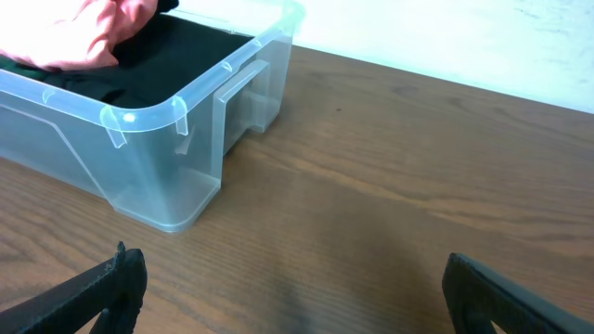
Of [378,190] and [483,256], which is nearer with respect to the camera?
[483,256]

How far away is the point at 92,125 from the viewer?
0.182 meters

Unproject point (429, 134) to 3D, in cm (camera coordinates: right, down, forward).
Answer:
(18.4, -4.2, 41.0)

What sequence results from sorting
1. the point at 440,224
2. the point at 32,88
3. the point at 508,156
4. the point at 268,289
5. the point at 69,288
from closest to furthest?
the point at 69,288, the point at 32,88, the point at 268,289, the point at 440,224, the point at 508,156

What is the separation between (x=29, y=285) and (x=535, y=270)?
16.38 inches

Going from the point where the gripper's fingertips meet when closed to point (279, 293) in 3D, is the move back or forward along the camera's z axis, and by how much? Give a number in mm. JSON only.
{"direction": "forward", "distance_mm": 139}

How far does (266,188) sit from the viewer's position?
31.4cm

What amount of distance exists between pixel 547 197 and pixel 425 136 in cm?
14.9

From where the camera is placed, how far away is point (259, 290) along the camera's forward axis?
0.235 metres

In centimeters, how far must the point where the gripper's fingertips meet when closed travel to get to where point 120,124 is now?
13.1

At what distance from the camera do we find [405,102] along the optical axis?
470 millimetres

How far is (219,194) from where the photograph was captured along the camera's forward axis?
304 mm

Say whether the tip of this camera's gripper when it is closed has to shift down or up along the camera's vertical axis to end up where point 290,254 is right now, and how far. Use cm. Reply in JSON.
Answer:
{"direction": "down", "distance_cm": 4.2}

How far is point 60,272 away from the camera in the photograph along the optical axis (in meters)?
0.232

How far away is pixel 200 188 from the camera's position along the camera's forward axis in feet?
0.907

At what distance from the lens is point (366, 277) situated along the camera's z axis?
0.250 meters

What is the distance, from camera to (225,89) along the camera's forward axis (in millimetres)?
245

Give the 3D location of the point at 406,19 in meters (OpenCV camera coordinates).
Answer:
(0.195, -0.257, 0.523)

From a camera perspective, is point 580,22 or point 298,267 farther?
point 580,22

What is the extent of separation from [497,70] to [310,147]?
399 millimetres

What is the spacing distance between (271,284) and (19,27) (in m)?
0.294

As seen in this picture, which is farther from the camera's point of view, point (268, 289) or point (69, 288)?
point (268, 289)

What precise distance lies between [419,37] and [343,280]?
47.0cm

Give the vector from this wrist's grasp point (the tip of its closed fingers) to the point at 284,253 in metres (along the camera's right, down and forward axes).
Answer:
(-0.008, 0.041, 0.166)

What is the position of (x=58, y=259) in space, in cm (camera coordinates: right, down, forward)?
(-19.1, 7.5, 24.0)

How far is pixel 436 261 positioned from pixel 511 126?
299 millimetres

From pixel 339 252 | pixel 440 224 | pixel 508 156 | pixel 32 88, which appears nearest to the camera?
pixel 32 88
